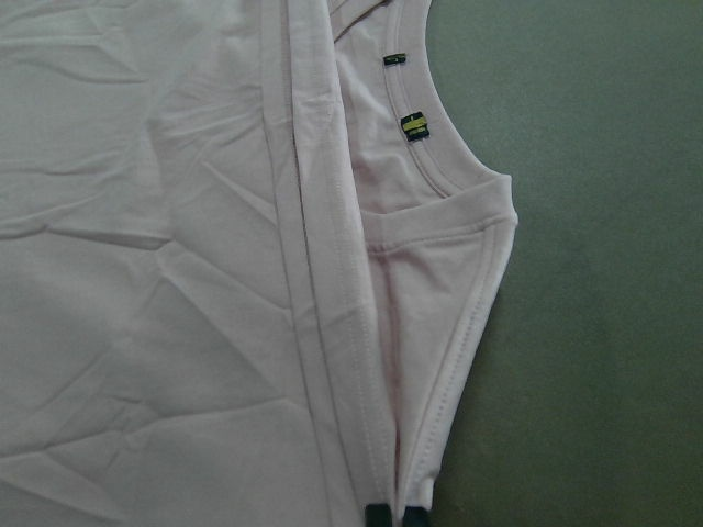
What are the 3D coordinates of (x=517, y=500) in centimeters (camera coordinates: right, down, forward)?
(6.2, 8.9, 19.0)

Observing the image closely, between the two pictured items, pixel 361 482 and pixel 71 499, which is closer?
pixel 361 482

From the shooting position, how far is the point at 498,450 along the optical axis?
19.8 centimetres

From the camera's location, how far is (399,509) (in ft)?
0.519

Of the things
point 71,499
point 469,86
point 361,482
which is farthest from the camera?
point 469,86

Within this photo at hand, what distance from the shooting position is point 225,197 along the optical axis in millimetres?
263

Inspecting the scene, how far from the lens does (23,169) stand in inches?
11.37

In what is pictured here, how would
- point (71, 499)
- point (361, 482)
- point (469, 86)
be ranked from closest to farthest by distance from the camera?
point (361, 482), point (71, 499), point (469, 86)

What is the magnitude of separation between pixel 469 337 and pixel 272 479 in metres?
0.097

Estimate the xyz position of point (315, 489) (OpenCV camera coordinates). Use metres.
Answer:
(-0.015, 0.089, 0.200)

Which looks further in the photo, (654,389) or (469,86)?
(469,86)

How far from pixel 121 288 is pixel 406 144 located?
0.160 m

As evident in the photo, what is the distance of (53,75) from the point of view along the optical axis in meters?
0.319

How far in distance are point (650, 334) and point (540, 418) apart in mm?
58

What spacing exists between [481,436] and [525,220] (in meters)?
0.100

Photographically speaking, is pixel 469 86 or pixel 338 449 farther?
pixel 469 86

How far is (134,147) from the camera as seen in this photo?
285 millimetres

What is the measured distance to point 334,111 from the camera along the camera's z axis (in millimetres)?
267

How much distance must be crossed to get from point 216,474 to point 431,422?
0.306 feet

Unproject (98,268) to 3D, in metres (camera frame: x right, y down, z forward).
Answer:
(-0.128, 0.003, 0.255)

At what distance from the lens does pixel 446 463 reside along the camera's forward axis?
19.9 cm

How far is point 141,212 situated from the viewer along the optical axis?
26.6 centimetres
